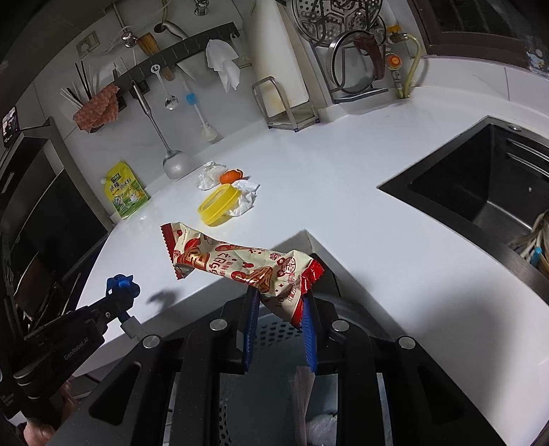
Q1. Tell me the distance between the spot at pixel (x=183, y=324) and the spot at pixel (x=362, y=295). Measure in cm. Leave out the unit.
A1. 19.7

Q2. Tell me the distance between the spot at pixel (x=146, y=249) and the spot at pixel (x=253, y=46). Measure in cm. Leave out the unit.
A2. 61.7

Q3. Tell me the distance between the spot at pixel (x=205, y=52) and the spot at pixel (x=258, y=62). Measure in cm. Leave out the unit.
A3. 18.0

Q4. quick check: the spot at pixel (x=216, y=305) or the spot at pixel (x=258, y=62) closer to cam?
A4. spot at pixel (x=216, y=305)

